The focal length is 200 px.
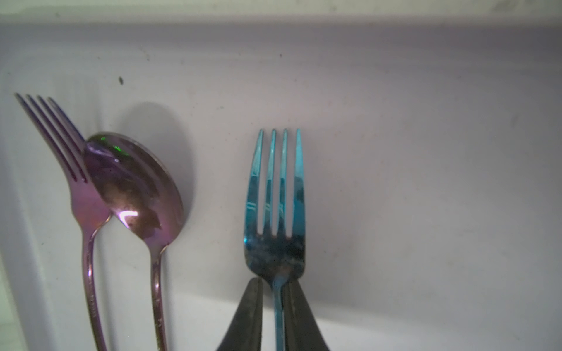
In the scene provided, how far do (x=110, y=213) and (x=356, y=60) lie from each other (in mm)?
130

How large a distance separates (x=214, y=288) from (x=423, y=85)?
0.13 metres

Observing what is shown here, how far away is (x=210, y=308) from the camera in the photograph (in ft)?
0.35

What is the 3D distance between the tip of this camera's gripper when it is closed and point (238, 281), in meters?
0.02

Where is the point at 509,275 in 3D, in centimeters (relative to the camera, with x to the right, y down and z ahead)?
(9.7, 3.9, 8.1)

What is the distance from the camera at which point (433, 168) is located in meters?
0.08

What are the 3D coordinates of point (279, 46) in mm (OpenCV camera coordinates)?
(1, -47, 76)

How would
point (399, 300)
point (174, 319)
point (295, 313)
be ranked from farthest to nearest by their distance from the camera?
point (174, 319), point (399, 300), point (295, 313)

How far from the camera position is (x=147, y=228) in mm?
92

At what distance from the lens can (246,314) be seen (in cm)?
7.0

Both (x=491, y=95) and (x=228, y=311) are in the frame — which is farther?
(x=228, y=311)

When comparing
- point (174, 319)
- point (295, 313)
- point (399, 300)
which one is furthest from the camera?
point (174, 319)

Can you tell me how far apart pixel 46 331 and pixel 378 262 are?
8.28 inches

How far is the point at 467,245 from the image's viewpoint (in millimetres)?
81

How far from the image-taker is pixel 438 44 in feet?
0.23

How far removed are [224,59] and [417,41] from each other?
0.07 m

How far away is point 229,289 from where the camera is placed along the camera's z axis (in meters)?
0.10

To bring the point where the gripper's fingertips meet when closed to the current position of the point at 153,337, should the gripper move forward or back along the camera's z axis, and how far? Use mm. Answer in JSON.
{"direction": "forward", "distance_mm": 21}

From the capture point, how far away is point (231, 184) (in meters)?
0.09

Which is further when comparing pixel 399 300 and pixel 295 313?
pixel 399 300

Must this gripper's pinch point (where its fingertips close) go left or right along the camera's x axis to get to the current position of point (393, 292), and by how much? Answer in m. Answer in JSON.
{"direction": "right", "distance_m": 0.053}

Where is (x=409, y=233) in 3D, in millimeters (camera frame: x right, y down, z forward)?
(57, 23, 84)

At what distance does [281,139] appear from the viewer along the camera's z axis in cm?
8.2

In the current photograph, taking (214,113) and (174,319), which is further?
(174,319)

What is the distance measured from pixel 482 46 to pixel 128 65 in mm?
137

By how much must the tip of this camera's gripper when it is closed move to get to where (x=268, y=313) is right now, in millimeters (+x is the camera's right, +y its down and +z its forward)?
(-4, 15, 5)

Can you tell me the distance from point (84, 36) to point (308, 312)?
0.14m
